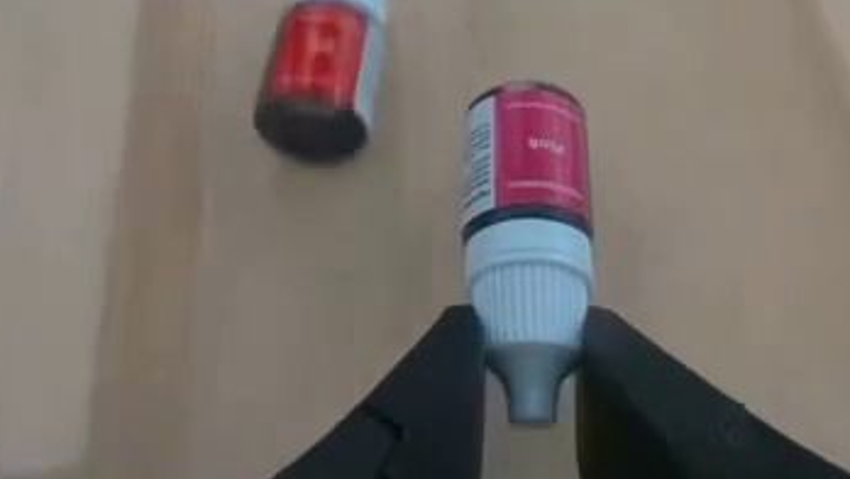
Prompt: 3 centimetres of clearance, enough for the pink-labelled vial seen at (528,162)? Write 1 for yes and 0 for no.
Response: 1

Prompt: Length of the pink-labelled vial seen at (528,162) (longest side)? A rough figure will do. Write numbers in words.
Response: Five centimetres

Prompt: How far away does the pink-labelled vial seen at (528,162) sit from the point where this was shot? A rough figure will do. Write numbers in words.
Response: Eleven centimetres

